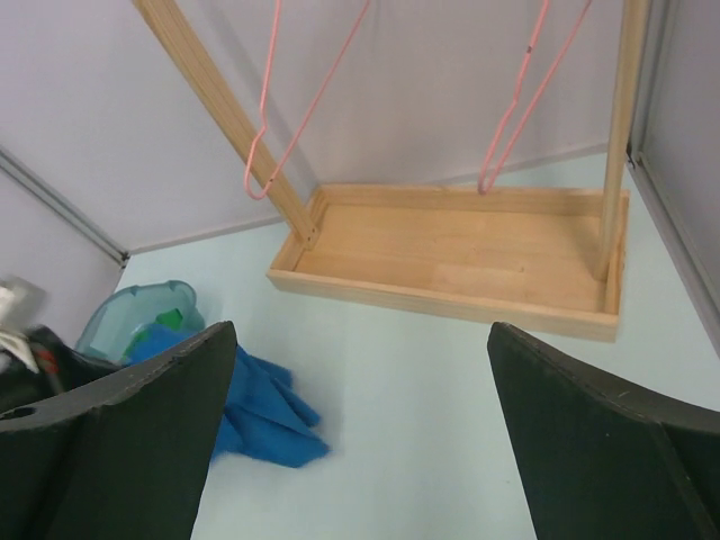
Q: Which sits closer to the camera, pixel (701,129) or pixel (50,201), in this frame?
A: Pixel (701,129)
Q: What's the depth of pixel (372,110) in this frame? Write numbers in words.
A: Thirty-one inches
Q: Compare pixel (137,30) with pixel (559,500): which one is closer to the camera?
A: Pixel (559,500)
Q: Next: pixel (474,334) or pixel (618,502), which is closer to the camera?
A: Pixel (618,502)
